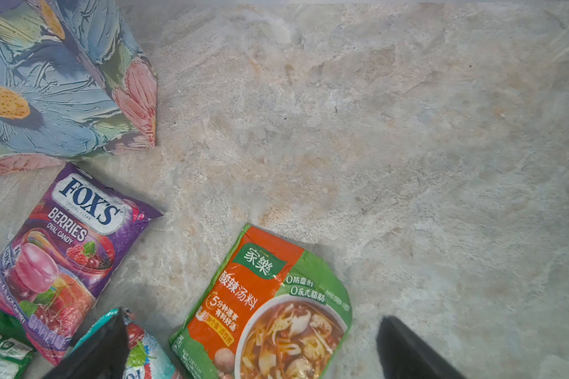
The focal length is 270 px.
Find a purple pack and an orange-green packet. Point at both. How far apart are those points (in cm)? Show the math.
Purple pack: at (51, 272), depth ≈ 25.8 cm
Orange-green packet: at (257, 343), depth ≈ 22.8 cm
Offset in the image plane ≈ 20.4 cm
Depth offset = 25.8 - 22.8 = 3.0 cm
Straight-line distance = √(offset in the image plane² + depth offset²) = √(20.4² + 3.0²) = 20.6 cm
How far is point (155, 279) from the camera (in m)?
0.276
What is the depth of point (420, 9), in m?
0.346
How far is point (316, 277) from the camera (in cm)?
24.4
